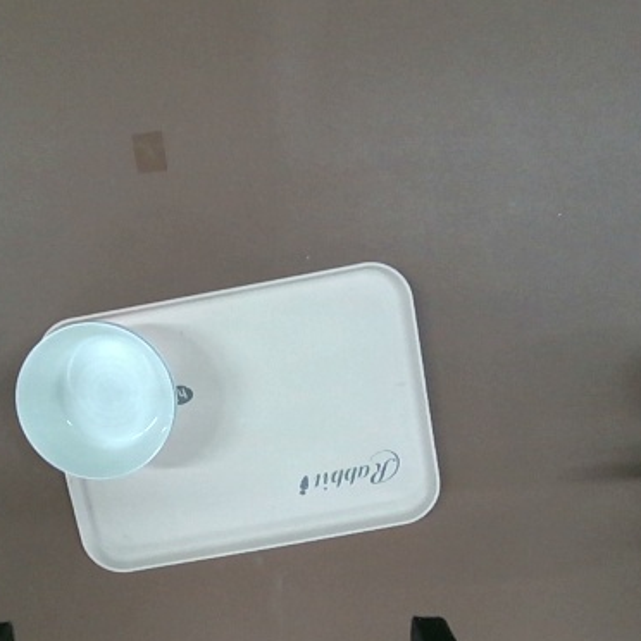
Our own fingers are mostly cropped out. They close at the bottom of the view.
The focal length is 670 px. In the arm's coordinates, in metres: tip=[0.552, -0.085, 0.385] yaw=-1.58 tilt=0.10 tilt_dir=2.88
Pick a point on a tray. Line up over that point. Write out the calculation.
Tray: at (288, 424)
Going straight down, the gripper lands at: (258, 366)
Error right in the picture ≈ 0.024 m
Error up in the picture ≈ -0.049 m
Picture right, in the arm's axes = (cos(yaw), sin(yaw)) = (cos(-1.58), sin(-1.58)) = (-0.009, -1.000)
Picture up, in the arm's axes = (-sin(yaw), cos(yaw)) = (1.000, -0.009)
Move = error right × picture right + error up × picture up = 0.024 × (-0.009, -1.000) + (-0.049) × (1.000, -0.009) = (-0.049, -0.024) m
New position = tip + move = (0.552, -0.085) + (-0.049, -0.024) = (0.503, -0.109) m
Distance to move = √((-0.049)² + (-0.024)²) = 0.055 m
Lined up before moving (within 0.02 m)? 0.055 ≥ 0.02, so no
